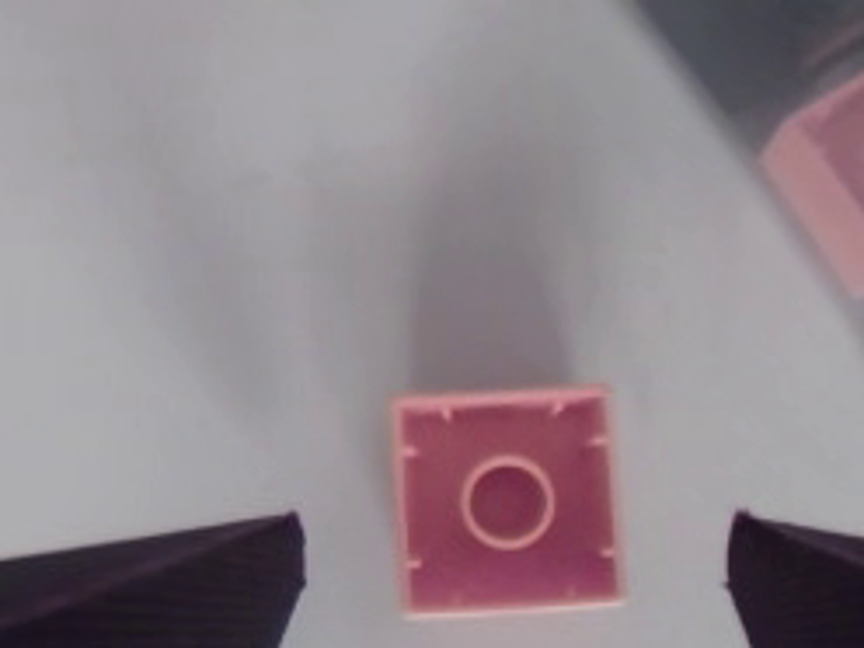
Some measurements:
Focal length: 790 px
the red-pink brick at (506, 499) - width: 0.030m
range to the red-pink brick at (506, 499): 0.111m
